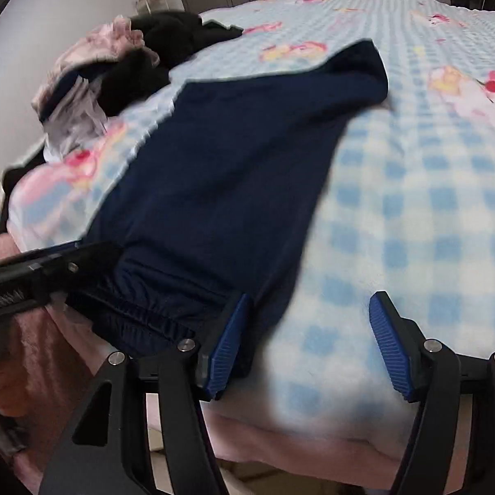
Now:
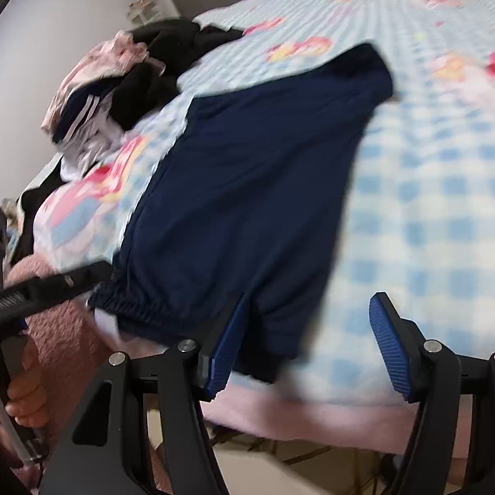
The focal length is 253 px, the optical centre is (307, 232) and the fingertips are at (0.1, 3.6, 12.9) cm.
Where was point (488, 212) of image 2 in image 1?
[478, 226]
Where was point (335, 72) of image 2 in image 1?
[327, 70]
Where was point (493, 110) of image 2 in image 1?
[488, 125]
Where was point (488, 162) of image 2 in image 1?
[481, 176]
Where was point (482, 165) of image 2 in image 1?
[475, 177]
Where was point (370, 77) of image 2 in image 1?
[362, 79]
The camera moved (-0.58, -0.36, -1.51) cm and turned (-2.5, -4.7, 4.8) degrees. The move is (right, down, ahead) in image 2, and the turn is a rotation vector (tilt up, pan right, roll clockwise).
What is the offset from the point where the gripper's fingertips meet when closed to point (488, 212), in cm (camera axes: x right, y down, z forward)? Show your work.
Same point in image 1: (478, 226)
Lens distortion: too large to triangulate
Estimated depth ~ 11.0 cm
Right of the camera ~ 9.8 cm
Down from the camera ~ -1.1 cm
From the fingertips = (right, down, depth) - fingertips = (9.8, -1.1, 11.0) - (0.1, 3.6, 12.9) = (9.7, -4.7, -1.9) cm
Between the fingers? no
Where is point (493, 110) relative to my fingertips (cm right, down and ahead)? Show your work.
Same point in image 1: (488, 125)
Lens distortion: too large to triangulate
Estimated depth ~ 15.4 cm
Right of the camera ~ 16.1 cm
Down from the camera ~ -10.5 cm
From the fingertips = (right, down, depth) - fingertips = (16.1, -10.5, 15.4) - (0.1, 3.6, 12.9) = (16.0, -14.1, 2.5) cm
Between the fingers? no
